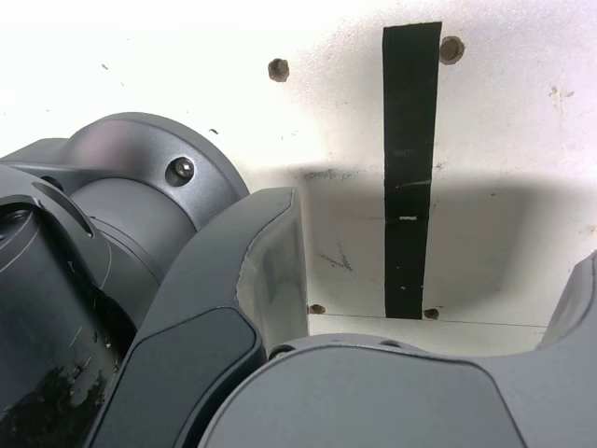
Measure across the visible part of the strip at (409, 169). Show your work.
Actual span ≈ 2.0 cm
Opposite edges: (385, 168), (431, 171)
Apparent span = sqrt((431 - 385)^2 + (171 - 168)^2) = 46 px
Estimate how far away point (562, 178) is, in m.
0.146
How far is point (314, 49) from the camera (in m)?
0.137
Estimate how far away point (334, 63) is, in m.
0.138
